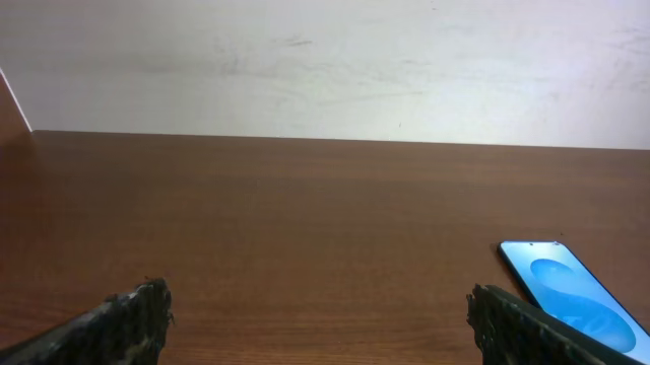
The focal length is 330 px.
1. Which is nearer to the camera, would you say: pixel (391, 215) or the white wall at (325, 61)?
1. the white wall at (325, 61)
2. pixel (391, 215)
2
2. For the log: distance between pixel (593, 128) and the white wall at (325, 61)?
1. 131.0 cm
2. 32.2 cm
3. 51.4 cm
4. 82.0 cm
3
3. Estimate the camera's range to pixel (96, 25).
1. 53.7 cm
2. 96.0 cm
1
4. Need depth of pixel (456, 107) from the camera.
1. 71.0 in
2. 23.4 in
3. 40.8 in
2
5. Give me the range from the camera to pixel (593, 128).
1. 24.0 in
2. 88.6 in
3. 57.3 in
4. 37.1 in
1
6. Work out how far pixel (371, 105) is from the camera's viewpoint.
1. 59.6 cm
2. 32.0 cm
1
